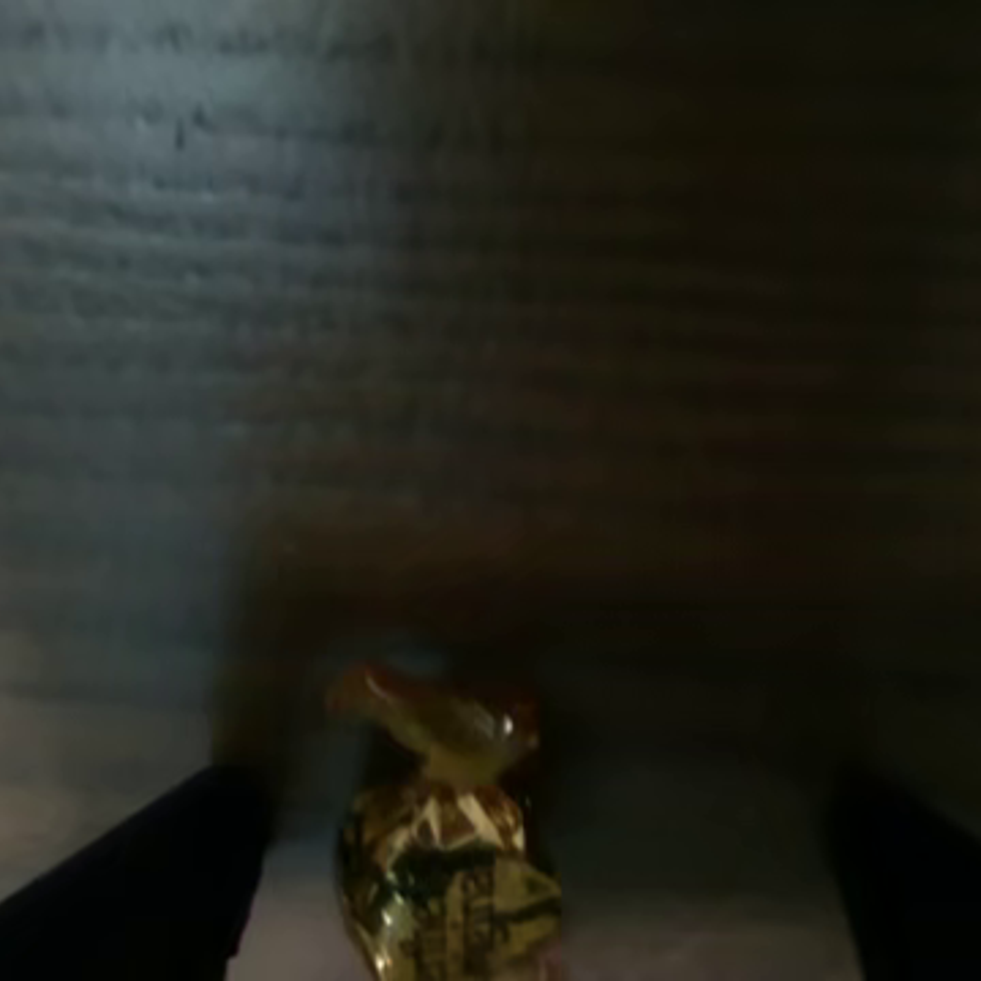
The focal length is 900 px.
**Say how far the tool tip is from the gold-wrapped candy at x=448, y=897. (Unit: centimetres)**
2.4 cm.

